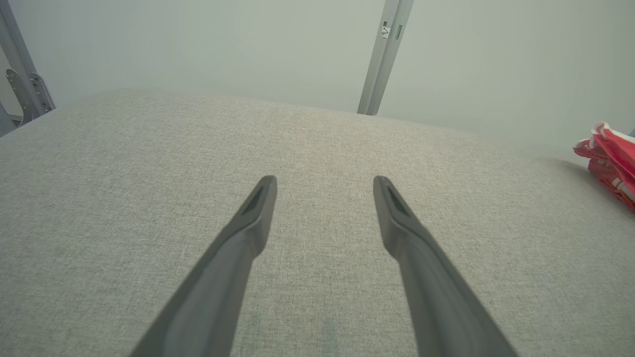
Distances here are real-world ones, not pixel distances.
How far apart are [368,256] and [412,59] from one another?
2.076 ft

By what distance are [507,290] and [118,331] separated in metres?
0.27

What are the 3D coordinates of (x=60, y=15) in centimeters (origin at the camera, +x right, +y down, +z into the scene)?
(-60.6, -37.8, 51.8)

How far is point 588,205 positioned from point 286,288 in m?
0.41

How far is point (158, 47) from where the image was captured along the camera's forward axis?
59.6 cm

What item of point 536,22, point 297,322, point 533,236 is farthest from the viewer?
point 536,22

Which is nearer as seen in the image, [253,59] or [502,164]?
[502,164]

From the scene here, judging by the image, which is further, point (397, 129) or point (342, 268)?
point (397, 129)

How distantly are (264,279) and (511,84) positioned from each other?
883 mm

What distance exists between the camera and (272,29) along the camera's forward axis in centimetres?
60.1

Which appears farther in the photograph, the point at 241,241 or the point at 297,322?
the point at 297,322

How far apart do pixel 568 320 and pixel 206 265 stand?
0.27m

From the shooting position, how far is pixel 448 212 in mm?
245

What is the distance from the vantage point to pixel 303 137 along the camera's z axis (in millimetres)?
320

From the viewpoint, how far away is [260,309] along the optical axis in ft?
0.50

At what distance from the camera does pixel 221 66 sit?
648mm

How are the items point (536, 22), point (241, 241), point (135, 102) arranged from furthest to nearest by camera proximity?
1. point (536, 22)
2. point (135, 102)
3. point (241, 241)

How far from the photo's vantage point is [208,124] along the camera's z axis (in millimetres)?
308

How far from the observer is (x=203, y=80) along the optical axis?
26.40 inches

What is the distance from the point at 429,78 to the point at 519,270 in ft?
2.02

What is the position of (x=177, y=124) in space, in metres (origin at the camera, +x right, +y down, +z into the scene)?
(-0.173, -0.062, 0.295)

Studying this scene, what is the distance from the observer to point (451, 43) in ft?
2.07

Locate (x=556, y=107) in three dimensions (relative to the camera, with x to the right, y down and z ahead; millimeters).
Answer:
(777, -221, 755)
